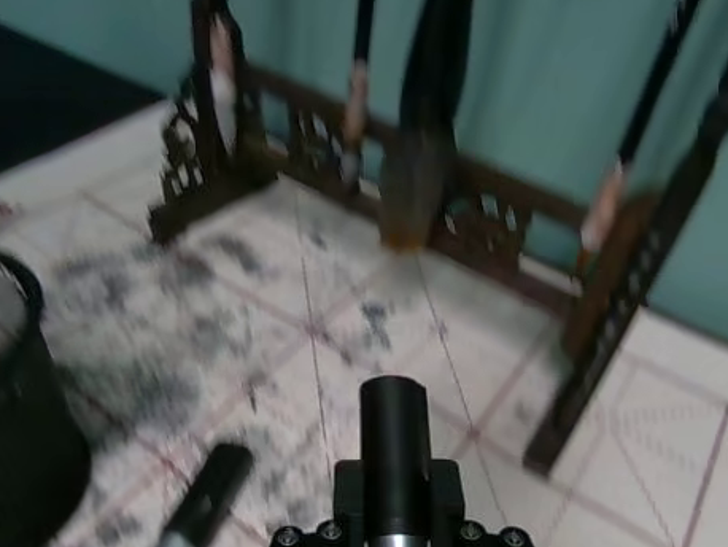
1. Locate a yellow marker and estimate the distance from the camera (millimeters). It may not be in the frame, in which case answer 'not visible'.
not visible
